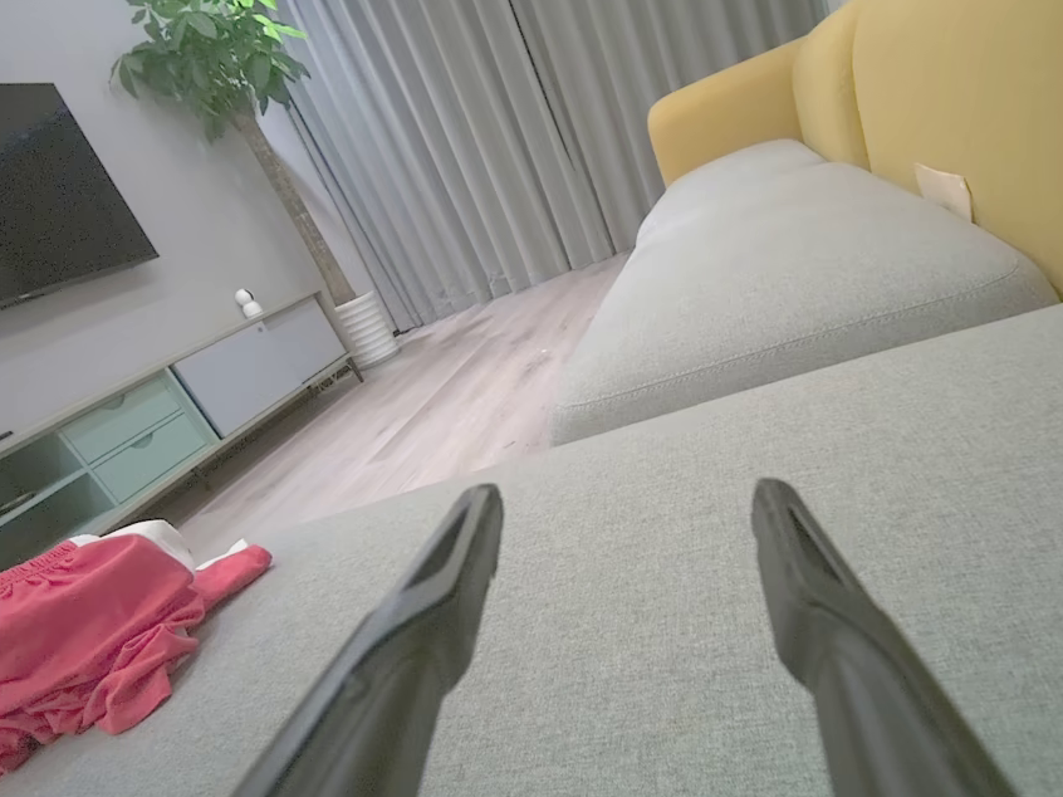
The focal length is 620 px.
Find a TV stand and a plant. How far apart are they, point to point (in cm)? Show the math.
TV stand: pixel (63, 453), depth ≈ 188.1 cm
Plant: pixel (215, 38), depth ≈ 275.6 cm
Difference in the image plane ≈ 191.1 cm
Depth difference = 275.6 - 188.1 = 87.5 cm
Distance = sqrt(difference in the image plane^2 + depth difference^2) = sqrt(191.1^2 + 87.5^2) = 210.2 cm
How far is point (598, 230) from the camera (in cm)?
384.4
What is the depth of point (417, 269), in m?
4.128
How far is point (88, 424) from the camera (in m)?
1.939
